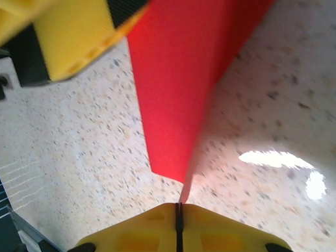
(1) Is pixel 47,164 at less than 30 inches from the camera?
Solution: yep
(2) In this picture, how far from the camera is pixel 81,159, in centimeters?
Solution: 24.1
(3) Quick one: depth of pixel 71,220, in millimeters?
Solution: 325
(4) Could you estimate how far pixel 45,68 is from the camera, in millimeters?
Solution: 122
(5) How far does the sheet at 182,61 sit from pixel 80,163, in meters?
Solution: 0.172
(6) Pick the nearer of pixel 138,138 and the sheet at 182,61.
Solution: sheet at 182,61
